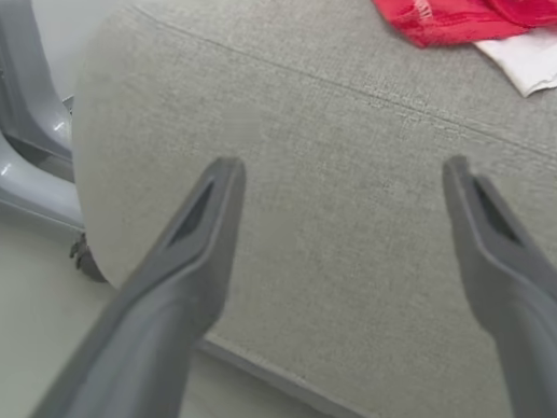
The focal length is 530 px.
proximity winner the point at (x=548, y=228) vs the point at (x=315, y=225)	The point at (x=548, y=228)
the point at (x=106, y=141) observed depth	0.348 m
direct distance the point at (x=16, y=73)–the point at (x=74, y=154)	0.256 m
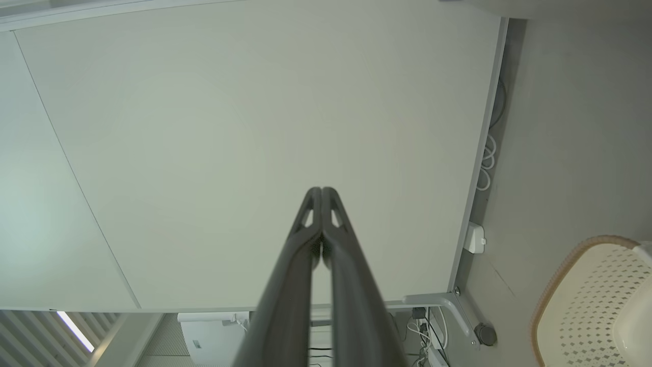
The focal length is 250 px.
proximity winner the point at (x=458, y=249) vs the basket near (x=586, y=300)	The basket near (x=586, y=300)
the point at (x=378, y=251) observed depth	0.826 m
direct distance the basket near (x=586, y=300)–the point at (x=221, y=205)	0.830 m
